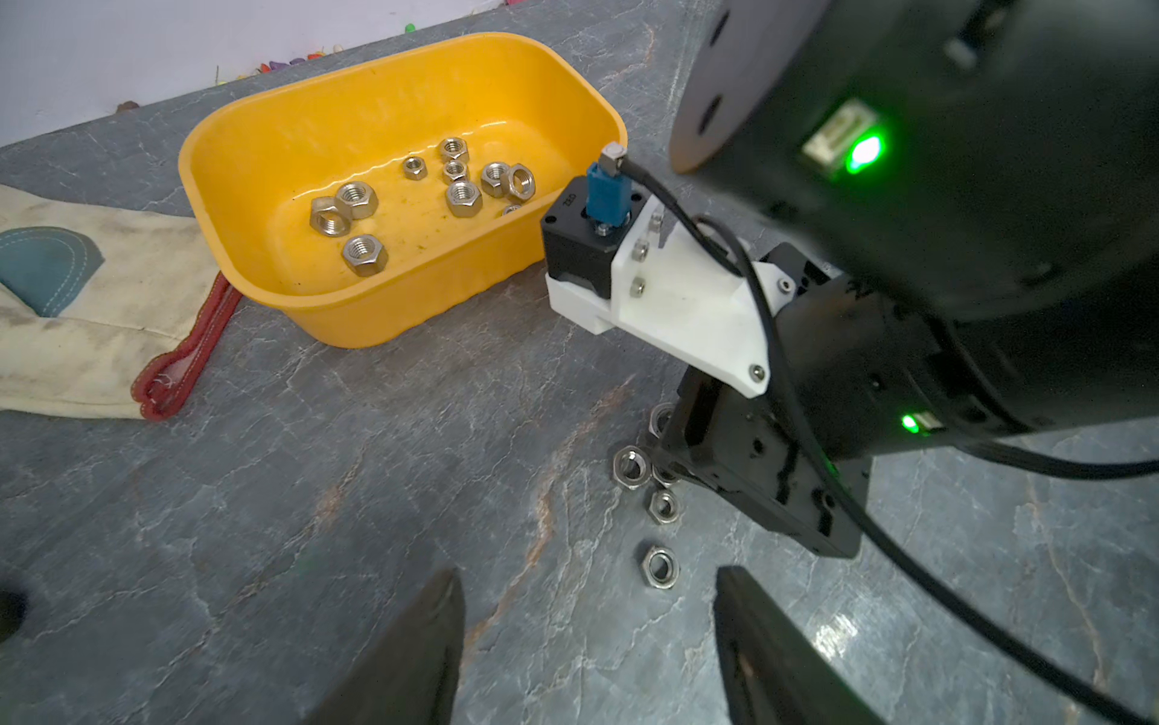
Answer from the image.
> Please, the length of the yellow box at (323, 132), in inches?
10 inches.
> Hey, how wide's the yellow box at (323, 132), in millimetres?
168 millimetres.
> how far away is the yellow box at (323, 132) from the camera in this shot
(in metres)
0.28 metres.
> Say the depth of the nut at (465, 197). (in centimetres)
31 centimetres.
